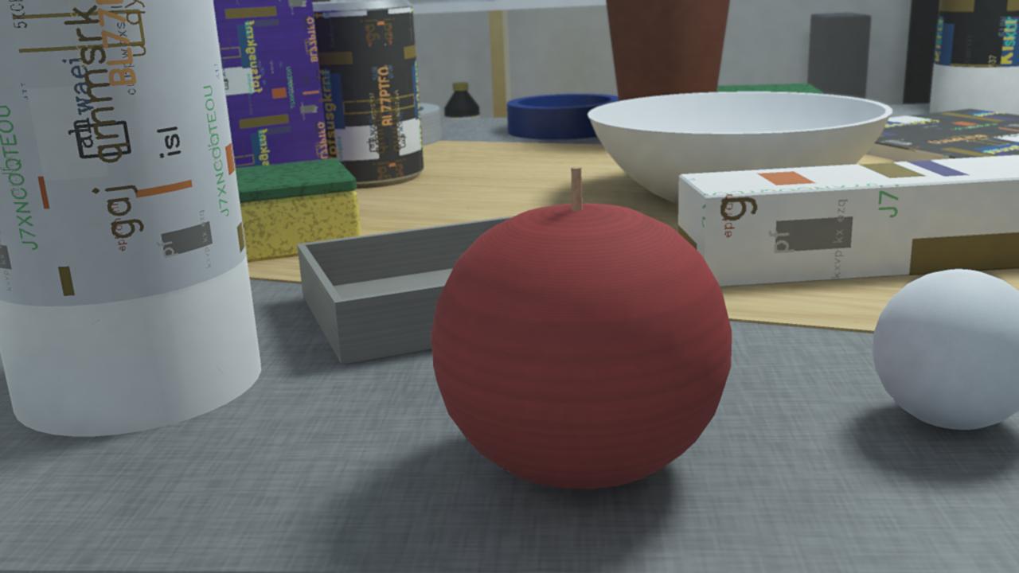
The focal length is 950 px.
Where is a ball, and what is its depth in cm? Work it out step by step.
Position in the image: (951, 349)
Edges: (945, 270), (945, 427)
Span in pixels = 427 - 270 = 157 px
True span ≈ 4.1 cm
Distance = focal length * true span / span in pixels = 950 * 4.1 / 157 = 24.8 cm
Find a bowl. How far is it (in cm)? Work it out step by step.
Position in the image: (739, 150)
Edges: (611, 155), (883, 128)
Span in pixels = sqrt((883 - 611)^2 + (155 - 128)^2) = 273 px
True span ≈ 13.3 cm
Distance = focal length * true span / span in pixels = 950 * 13.3 / 273 = 46.3 cm
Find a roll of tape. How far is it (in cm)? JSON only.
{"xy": [555, 117], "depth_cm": 73.2}
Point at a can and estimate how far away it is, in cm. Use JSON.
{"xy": [370, 89], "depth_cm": 56.7}
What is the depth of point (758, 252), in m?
0.37
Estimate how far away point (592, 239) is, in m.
0.21
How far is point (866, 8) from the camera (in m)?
2.98
